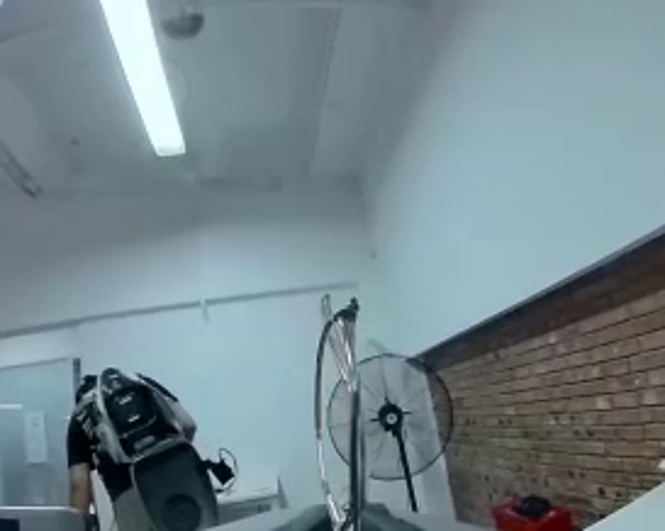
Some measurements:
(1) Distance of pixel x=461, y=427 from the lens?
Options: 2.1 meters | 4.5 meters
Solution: 2.1 meters
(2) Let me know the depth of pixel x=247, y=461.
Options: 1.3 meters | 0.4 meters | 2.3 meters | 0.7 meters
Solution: 2.3 meters
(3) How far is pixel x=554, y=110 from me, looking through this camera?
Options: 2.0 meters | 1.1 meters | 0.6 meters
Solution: 1.1 meters
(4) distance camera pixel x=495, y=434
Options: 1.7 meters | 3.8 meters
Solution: 1.7 meters
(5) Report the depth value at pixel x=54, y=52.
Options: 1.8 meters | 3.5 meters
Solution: 1.8 meters
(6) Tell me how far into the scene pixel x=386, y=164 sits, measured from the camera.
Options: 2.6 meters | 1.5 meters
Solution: 2.6 meters
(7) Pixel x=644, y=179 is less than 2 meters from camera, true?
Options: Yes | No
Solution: Yes
